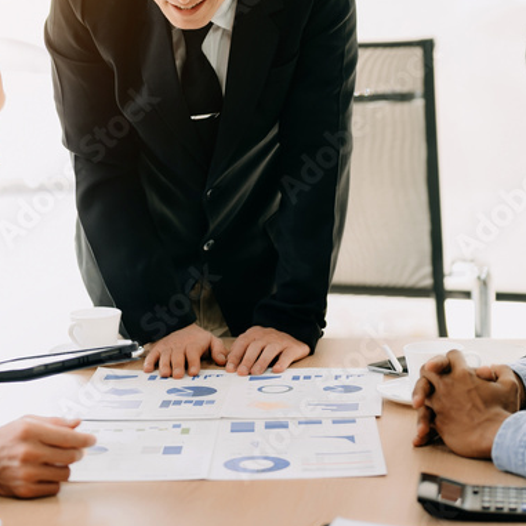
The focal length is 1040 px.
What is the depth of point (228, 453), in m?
1.27
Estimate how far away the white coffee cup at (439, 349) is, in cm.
150.3
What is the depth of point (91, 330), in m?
1.68
